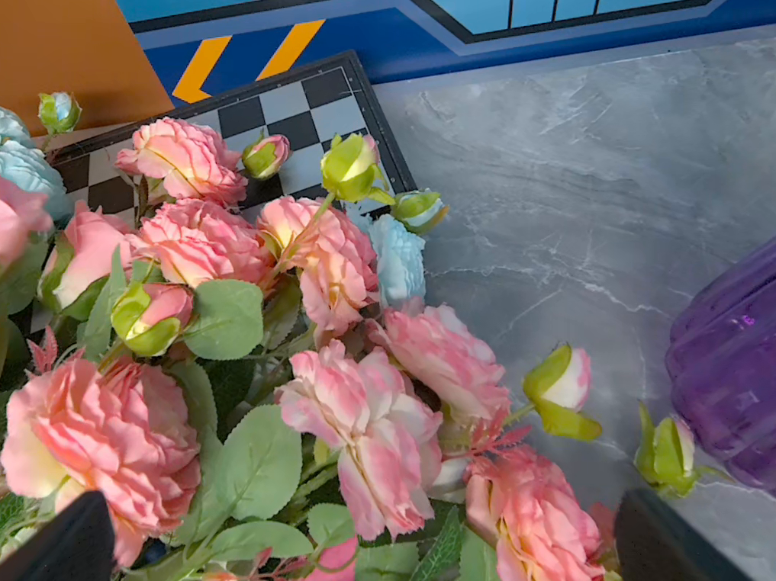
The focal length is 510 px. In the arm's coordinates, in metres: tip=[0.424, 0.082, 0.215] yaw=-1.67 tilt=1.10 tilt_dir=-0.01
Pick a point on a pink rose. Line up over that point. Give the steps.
Pink rose: pixel (101, 434)
Spot straight below the gripper: (423, 578)
Offset right in the picture ≈ -0.103 m
Offset up in the picture ≈ 0.034 m
Picture right, in the arm's axes = (cos(yaw), sin(yaw)) = (cos(-1.67), sin(-1.67)) = (-0.099, -0.995)
Picture up, in the arm's axes = (-sin(yaw), cos(yaw)) = (0.995, -0.099)
Move = offset right × picture right + offset up × picture up = -0.103 × (-0.099, -0.995) + 0.034 × (0.995, -0.099) = (0.044, 0.099) m
Target = tip + move = (0.424, 0.082) + (0.044, 0.099) = (0.468, 0.181) m
Length of the move = √(0.044² + 0.099²) = 0.108 m
Lined up to begin with (within 0.02 m)? 0.108 ≥ 0.02, so no
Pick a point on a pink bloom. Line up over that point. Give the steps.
Pink bloom: pixel (351, 402)
Spot straight below the gripper: (423, 578)
Offset right in the picture ≈ -0.019 m
Offset up in the picture ≈ 0.046 m
Picture right, in the arm's axes = (cos(yaw), sin(yaw)) = (cos(-1.67), sin(-1.67)) = (-0.099, -0.995)
Picture up, in the arm's axes = (-sin(yaw), cos(yaw)) = (0.995, -0.099)
Move = offset right × picture right + offset up × picture up = -0.019 × (-0.099, -0.995) + 0.046 × (0.995, -0.099) = (0.048, 0.014) m
Target = tip + move = (0.424, 0.082) + (0.048, 0.014) = (0.472, 0.096) m
Length of the move = √(0.048² + 0.014²) = 0.050 m
Lined up to begin with (within 0.02 m)? 0.050 ≥ 0.02, so no
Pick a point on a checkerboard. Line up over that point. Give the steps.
Checkerboard: pixel (310, 104)
Spot straight below the gripper: (423, 578)
Offset right in the picture ≈ -0.073 m
Offset up in the picture ≈ 0.294 m
Picture right, in the arm's axes = (cos(yaw), sin(yaw)) = (cos(-1.67), sin(-1.67)) = (-0.099, -0.995)
Picture up, in the arm's axes = (-sin(yaw), cos(yaw)) = (0.995, -0.099)
Move = offset right × picture right + offset up × picture up = -0.073 × (-0.099, -0.995) + 0.294 × (0.995, -0.099) = (0.300, 0.044) m
Target = tip + move = (0.424, 0.082) + (0.300, 0.044) = (0.724, 0.126) m
Length of the move = √(0.300² + 0.044²) = 0.303 m
Lined up to begin with (within 0.02 m)? 0.303 ≥ 0.02, so no
